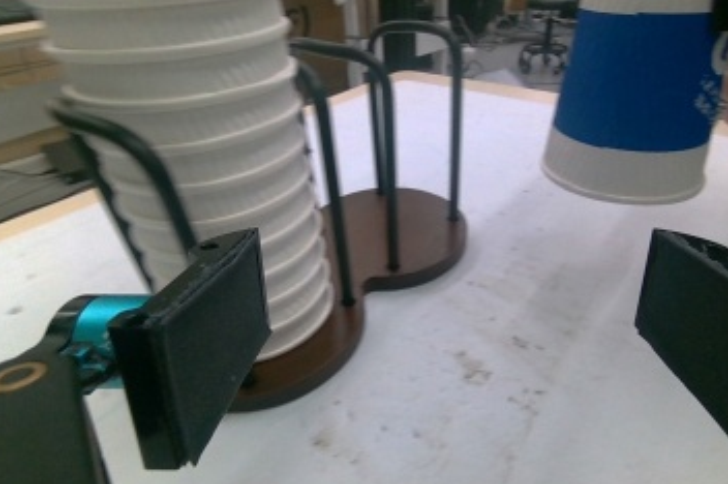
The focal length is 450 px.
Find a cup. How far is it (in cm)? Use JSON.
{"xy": [638, 102], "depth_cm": 19.0}
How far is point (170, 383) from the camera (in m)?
0.06
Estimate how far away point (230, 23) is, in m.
0.14
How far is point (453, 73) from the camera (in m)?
0.25
